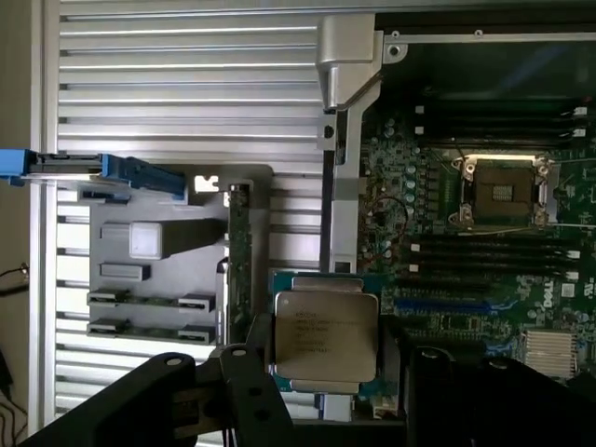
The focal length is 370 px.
[request] Is the distance from the camera to the point at (548, 145) greater than the distance to the cpu at (326, 334)?
[reply] Yes.
[request] Now find how far the point at (296, 88) is from the point at (577, 258). I need it in cm.
[reply] Around 33.1 cm.
[request] what is distance of the point at (125, 56) to the camera
I need it in cm.
[reply] Around 42.4 cm.
[request] Verify: the point at (577, 258) has smaller depth from the camera than the point at (106, 301).
[reply] Yes.
